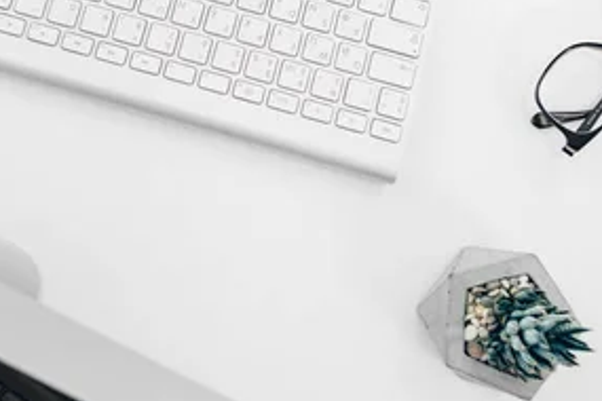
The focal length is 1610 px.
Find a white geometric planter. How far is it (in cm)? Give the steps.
Position in the image: (455, 309)
Endpoints: (472, 380), (488, 247)
Apparent size = sqrt((488 - 472)**2 + (380 - 247)**2) = 134 px
Real size ~ 7.3 cm
Distance = focal length * real size / apparent size = 1610 * 7.3 / 134 = 87.7 cm
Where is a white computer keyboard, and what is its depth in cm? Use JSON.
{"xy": [178, 7], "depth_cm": 91.7}
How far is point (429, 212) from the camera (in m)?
0.92
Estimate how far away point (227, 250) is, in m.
0.91
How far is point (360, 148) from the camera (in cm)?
90.6
